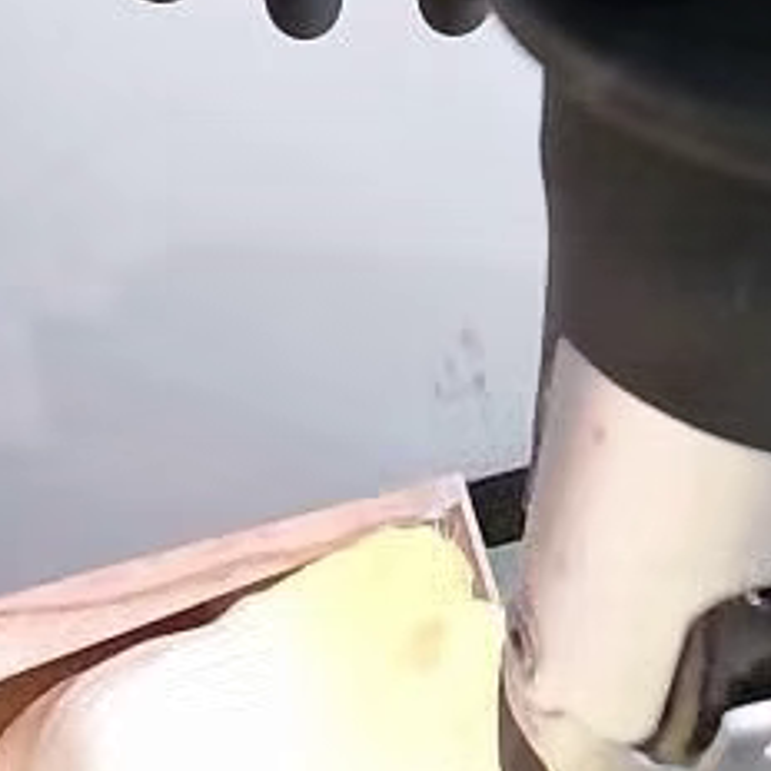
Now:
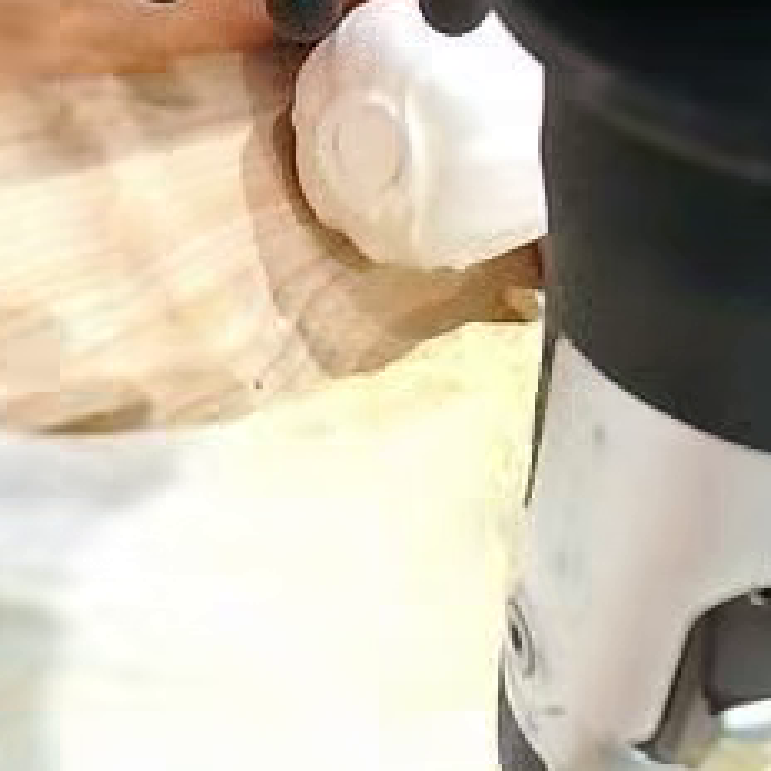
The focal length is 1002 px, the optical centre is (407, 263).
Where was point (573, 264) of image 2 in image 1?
on the gripper
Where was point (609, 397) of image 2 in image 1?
on the gripper
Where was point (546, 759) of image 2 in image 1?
on the gripper
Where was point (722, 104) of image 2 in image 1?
on the gripper
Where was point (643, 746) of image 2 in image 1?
on the gripper
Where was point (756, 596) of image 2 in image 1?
on the gripper
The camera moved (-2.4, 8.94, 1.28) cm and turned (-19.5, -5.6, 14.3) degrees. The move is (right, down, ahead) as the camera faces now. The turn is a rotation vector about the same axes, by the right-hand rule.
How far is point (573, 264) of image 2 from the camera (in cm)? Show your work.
Match in image 1: it moves with the camera, so can't triangulate
Depth by eye: about 7.4 cm
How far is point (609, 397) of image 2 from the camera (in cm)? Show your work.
Match in image 1: it moves with the camera, so can't triangulate
Depth by eye: about 7.5 cm
